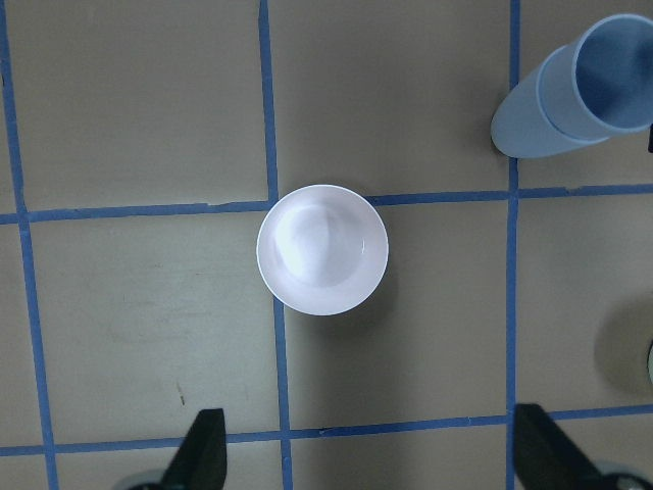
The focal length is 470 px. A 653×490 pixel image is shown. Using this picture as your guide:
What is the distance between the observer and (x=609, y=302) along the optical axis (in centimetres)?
49.4

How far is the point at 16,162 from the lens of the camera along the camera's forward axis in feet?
1.464

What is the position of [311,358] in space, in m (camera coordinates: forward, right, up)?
(0.485, -0.018, -0.115)

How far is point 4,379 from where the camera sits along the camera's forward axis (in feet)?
1.546

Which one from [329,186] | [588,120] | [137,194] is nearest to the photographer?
[588,120]

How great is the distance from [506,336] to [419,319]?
9.4cm

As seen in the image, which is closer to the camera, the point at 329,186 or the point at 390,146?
the point at 329,186

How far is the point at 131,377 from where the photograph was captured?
1.568ft

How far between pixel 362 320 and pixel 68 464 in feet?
1.108

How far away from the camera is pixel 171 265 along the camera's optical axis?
1.530 ft

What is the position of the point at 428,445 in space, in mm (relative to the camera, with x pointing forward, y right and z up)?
(504, 105, -211)

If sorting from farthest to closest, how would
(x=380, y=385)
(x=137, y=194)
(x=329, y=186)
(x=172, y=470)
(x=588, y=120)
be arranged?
(x=380, y=385)
(x=137, y=194)
(x=329, y=186)
(x=588, y=120)
(x=172, y=470)

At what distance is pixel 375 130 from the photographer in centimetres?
46.0

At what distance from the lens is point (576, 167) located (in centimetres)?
47.5

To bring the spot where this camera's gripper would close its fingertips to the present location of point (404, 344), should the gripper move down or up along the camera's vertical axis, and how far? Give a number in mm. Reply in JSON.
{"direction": "down", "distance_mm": 43}

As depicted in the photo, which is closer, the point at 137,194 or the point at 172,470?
the point at 172,470

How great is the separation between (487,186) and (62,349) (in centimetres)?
45.4

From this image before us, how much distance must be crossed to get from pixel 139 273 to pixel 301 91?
23.7cm

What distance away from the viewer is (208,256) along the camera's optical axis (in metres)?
0.467

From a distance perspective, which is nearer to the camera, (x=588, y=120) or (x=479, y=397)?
(x=588, y=120)

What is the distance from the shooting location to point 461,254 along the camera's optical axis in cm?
48.0

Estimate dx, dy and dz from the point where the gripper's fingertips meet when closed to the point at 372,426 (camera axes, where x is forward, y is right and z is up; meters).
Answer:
(0.338, 0.034, -0.131)

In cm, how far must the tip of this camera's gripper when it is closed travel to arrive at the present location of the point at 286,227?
31.6

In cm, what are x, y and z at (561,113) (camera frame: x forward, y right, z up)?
(33.1, 16.3, 9.3)

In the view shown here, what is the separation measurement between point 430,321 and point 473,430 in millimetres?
131

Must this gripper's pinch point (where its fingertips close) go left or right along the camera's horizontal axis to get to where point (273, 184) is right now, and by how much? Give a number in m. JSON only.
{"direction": "left", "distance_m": 0.066}

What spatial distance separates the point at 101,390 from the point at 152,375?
0.176 ft
